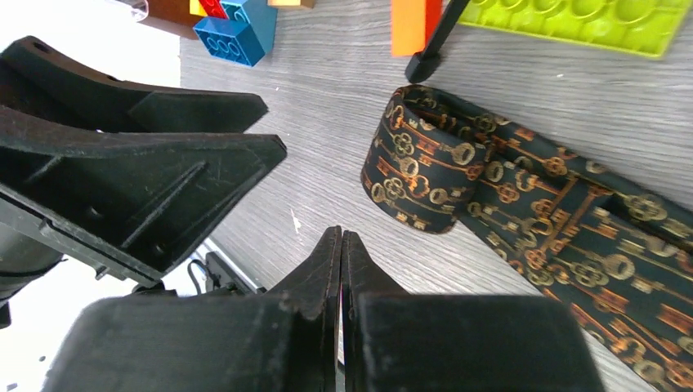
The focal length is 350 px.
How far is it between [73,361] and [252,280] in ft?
1.34

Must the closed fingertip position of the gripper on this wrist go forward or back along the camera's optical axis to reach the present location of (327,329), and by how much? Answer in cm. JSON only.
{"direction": "back", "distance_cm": 9.5}

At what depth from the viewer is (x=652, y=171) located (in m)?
0.14

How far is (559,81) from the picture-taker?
16.1cm

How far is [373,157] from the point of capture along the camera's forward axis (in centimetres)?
18.9

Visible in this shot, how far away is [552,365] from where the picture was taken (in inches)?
1.19

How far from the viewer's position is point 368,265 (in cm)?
10.1

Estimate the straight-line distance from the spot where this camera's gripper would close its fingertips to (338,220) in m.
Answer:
0.14

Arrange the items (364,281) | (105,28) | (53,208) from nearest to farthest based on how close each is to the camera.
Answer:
1. (364,281)
2. (53,208)
3. (105,28)

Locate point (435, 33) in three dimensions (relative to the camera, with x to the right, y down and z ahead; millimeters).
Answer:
(44, -82, 176)

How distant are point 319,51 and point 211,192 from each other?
0.17 m

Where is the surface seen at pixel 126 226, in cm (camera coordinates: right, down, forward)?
(-9.6, 1.3, 15.1)

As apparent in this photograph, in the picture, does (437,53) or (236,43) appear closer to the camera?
(437,53)

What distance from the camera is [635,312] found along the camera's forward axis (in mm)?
142

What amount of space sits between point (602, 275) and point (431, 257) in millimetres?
95

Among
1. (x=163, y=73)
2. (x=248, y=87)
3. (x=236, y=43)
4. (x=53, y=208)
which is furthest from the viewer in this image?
(x=163, y=73)

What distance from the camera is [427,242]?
0.23 m

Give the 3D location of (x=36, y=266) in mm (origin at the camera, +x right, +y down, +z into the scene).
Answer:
(-149, 33, 167)

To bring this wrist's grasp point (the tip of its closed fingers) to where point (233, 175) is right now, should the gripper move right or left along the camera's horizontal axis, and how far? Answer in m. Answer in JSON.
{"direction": "left", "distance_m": 0.050}

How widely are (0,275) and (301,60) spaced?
23.8 cm

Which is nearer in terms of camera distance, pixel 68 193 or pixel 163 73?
pixel 68 193

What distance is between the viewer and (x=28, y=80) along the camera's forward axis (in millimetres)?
171

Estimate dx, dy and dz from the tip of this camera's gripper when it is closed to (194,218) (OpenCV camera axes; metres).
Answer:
(-0.069, -0.007, 0.016)

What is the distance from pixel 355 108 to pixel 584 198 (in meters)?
0.16

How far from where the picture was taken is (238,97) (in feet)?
0.68

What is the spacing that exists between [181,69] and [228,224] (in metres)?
0.24
